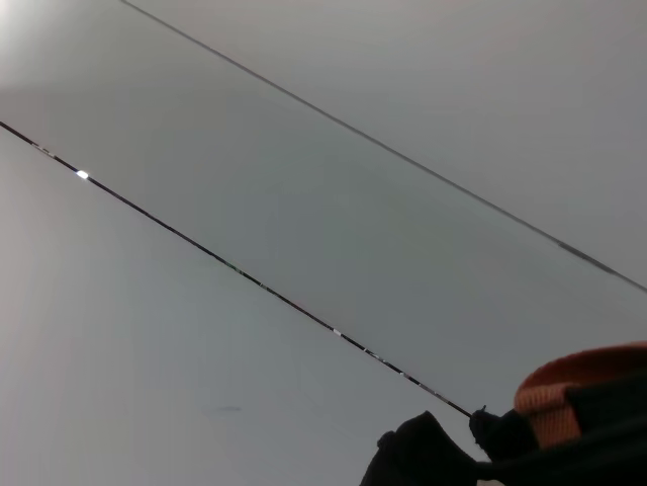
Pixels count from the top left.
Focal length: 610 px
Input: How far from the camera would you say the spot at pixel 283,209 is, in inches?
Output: 28.9 inches
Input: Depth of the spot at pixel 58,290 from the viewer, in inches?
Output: 34.2 inches
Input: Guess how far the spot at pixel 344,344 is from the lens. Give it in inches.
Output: 34.6 inches
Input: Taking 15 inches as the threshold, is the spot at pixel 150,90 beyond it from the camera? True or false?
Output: True
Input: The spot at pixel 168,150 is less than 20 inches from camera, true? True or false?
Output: False
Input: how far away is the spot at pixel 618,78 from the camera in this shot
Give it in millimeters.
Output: 427 millimeters
